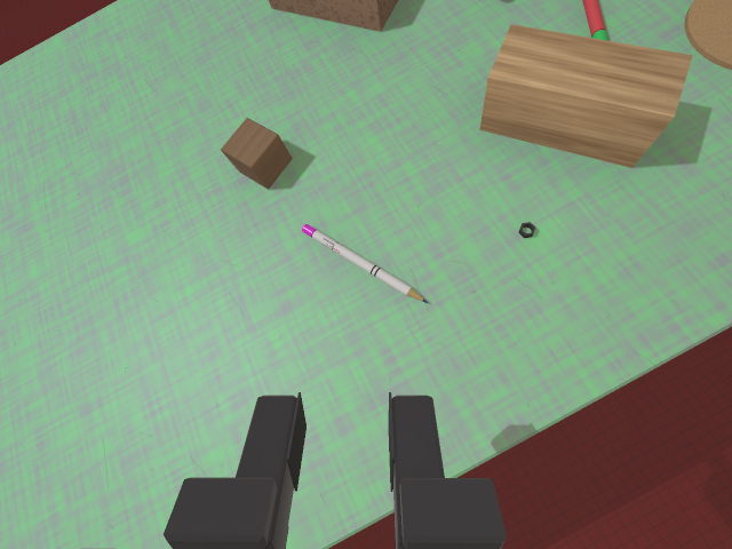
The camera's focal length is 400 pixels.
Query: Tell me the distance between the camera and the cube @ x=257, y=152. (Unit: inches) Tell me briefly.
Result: The depth is 12.0 inches.
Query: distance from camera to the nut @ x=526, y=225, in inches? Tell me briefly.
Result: About 11.1 inches from the camera.
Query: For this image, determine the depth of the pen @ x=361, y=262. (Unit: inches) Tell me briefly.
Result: The depth is 11.4 inches.
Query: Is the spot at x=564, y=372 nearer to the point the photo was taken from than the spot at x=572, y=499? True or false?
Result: true
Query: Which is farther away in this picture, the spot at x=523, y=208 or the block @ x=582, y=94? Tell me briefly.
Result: That would be the spot at x=523, y=208.
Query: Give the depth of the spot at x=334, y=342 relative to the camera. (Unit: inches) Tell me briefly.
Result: Approximately 11.2 inches.
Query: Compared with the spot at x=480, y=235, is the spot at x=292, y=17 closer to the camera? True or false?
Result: false
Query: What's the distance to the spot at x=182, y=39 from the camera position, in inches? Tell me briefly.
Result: About 16.0 inches.
